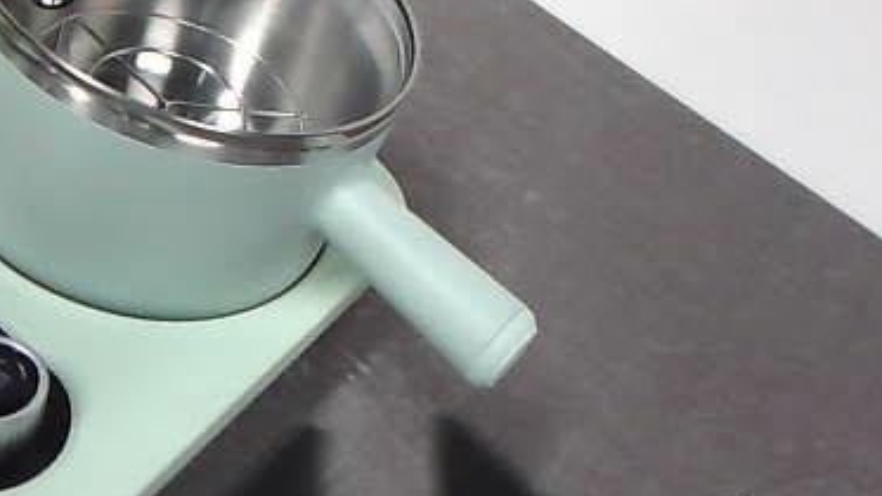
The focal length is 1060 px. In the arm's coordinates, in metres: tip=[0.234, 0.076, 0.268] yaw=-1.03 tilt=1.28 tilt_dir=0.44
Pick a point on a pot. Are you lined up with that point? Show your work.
Pot: pixel (180, 57)
Going straight down, the gripper lands: below the image
Offset right in the image ≈ -0.033 m
Offset up in the image ≈ 0.274 m
Image right, in the arm's axes = (cos(yaw), sin(yaw)) = (cos(-1.03), sin(-1.03)) = (0.515, -0.857)
Image up, in the arm's axes = (-sin(yaw), cos(yaw)) = (0.857, 0.515)
Move = offset right × image right + offset up × image up = -0.033 × (0.515, -0.857) + 0.274 × (0.857, 0.515) = (0.218, 0.169) m
Goal = tip + move = (0.234, 0.076) + (0.218, 0.169) = (0.452, 0.245) m
Length of the move = √(0.218² + 0.169²) = 0.276 m
Lined up (within 0.02 m)? 0.276 ≥ 0.02, so no
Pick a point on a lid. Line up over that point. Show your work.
Lid: pixel (192, 5)
Going straight down, the gripper lands: below the image
Offset right in the image ≈ -0.033 m
Offset up in the image ≈ 0.285 m
Image right, in the arm's axes = (cos(yaw), sin(yaw)) = (cos(-1.03), sin(-1.03)) = (0.515, -0.857)
Image up, in the arm's axes = (-sin(yaw), cos(yaw)) = (0.857, 0.515)
Move = offset right × image right + offset up × image up = -0.033 × (0.515, -0.857) + 0.285 × (0.857, 0.515) = (0.227, 0.175) m
Goal = tip + move = (0.234, 0.076) + (0.227, 0.175) = (0.461, 0.251) m
Length of the move = √(0.227² + 0.175²) = 0.287 m
Lined up to begin with (within 0.02 m)? 0.287 ≥ 0.02, so no
